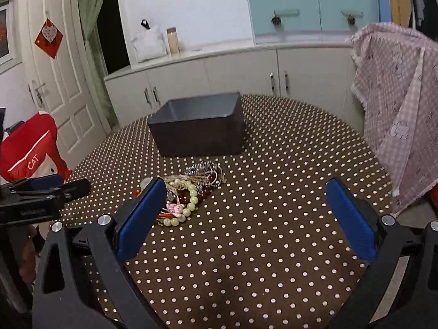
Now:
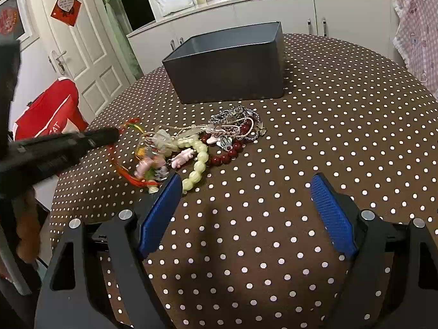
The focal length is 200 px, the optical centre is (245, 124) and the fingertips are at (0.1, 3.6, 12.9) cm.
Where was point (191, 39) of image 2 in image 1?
[168, 102]
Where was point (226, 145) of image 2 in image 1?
[198, 190]
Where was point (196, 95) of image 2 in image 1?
[174, 152]
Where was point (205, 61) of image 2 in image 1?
[181, 126]
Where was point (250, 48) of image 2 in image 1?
[214, 119]
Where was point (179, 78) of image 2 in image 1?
[160, 137]
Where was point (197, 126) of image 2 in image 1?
[175, 176]
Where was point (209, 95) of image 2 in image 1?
[183, 151]
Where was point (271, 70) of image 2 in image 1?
[231, 134]
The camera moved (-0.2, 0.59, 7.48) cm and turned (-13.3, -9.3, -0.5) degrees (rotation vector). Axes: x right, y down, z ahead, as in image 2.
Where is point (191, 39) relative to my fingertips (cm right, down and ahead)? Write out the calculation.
In image 1: (168, 102)
Lens distortion: too large to triangulate
Depth by eye ≈ 28.2 cm
Right of the camera ≈ -8.4 cm
Down from the camera ≈ -13.3 cm
From the fingertips = (right, down, depth) - fingertips = (-8.4, -13.3, 28.2) - (0.1, 3.6, 12.9) = (-8.5, -16.9, 15.3) cm
Between the fingers? no
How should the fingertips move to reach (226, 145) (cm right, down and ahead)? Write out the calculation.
In image 1: (198, 190)
Lens distortion: small
Without the rotation = (198, 190) rotated by (13.3, 9.3, 0.5) degrees = (232, 140)
Shift in x = 232 - 226 = 6 px, too small to triangulate
Depth by eye ≈ 17.8 cm
Right of the camera = (x - centre x) × depth / focal length = (226 - 245) × 17.8 / 200 = -1.7 cm
Down from the camera = (y - centre y) × depth / focal length = (145 - 124) × 17.8 / 200 = 1.9 cm
From the fingertips = (right, down, depth) - fingertips = (-1.7, 1.9, 17.8) - (0.1, 3.6, 12.9) = (-1.8, -1.7, 4.9) cm
Between the fingers? no
